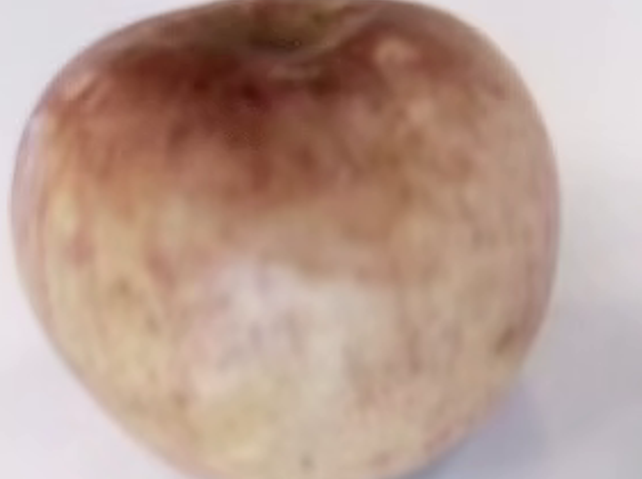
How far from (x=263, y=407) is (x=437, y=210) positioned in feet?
0.093

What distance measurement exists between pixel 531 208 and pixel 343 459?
0.037 metres

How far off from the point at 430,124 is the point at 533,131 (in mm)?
20

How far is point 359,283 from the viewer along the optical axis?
10.0cm

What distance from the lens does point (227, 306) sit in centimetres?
10.0

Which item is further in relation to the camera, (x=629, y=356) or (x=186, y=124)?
(x=629, y=356)

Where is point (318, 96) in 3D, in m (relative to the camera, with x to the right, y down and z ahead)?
(0.000, -0.015, 0.104)

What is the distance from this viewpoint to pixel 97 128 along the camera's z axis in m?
0.105

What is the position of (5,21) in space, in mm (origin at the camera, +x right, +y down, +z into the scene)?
(-142, -98, 411)

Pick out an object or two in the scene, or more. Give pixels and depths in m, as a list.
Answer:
- apple (284, 238): 0.098 m

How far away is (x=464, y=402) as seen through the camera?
116 mm

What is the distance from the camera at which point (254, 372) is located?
0.102 m

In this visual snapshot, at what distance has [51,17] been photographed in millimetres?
399

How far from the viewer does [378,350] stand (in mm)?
103

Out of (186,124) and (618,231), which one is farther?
(618,231)

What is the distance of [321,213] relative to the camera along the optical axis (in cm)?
9.9
